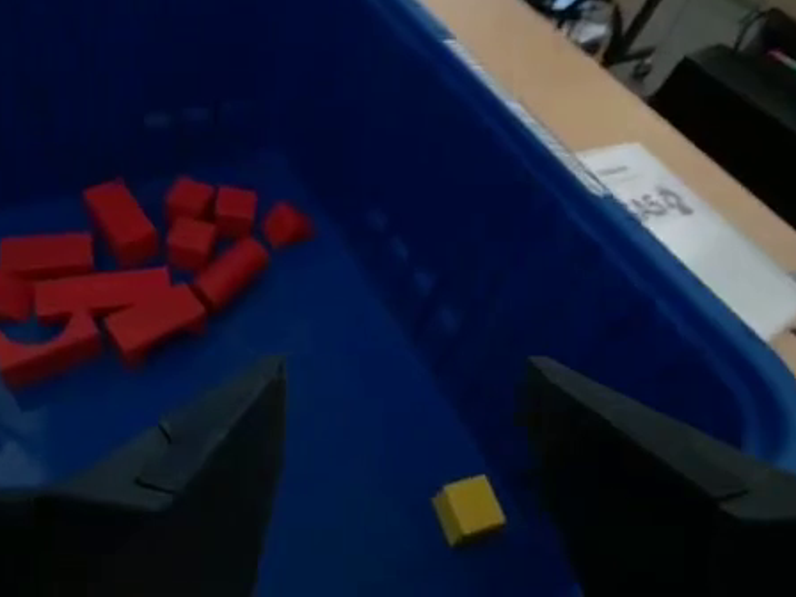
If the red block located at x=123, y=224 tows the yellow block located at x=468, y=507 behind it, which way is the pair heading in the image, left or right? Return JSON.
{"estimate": "left"}
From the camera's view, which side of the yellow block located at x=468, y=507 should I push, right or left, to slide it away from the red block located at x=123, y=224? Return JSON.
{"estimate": "left"}
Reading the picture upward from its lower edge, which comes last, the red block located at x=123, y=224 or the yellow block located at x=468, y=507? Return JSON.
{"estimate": "the red block"}
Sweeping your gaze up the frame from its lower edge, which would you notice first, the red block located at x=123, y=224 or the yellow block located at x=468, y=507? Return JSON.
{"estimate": "the yellow block"}
